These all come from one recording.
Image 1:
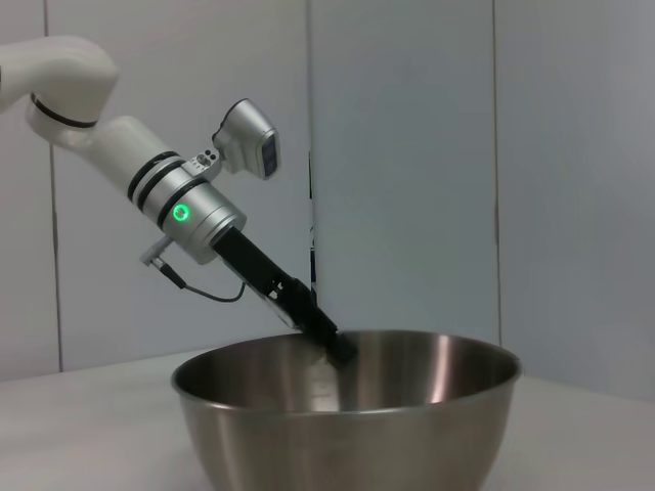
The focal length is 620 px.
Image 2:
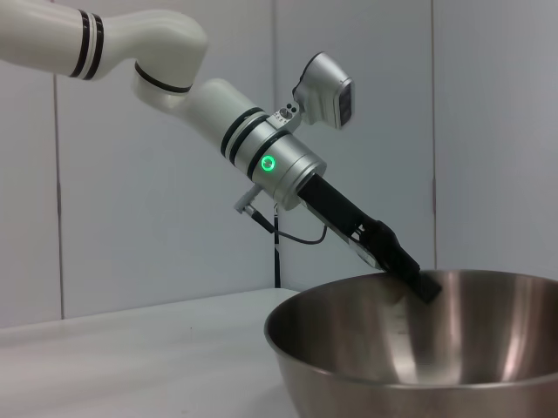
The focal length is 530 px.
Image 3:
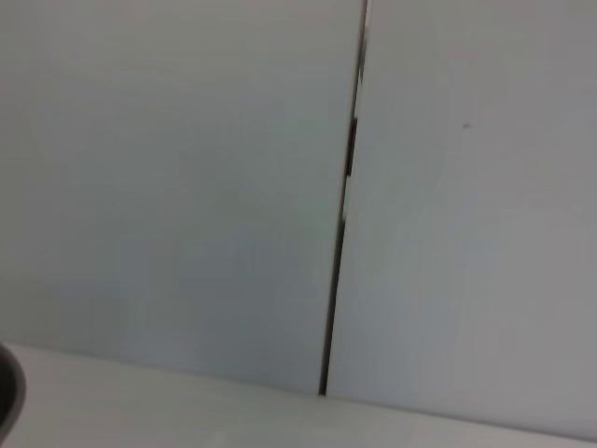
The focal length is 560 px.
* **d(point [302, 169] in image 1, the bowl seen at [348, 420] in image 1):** 31.0 inches
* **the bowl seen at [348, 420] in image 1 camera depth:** 12.0 inches
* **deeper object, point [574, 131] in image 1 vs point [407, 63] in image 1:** point [407, 63] in image 1
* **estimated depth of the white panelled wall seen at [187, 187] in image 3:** 16.4 inches
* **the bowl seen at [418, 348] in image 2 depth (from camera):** 17.9 inches
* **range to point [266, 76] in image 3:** 15.7 inches
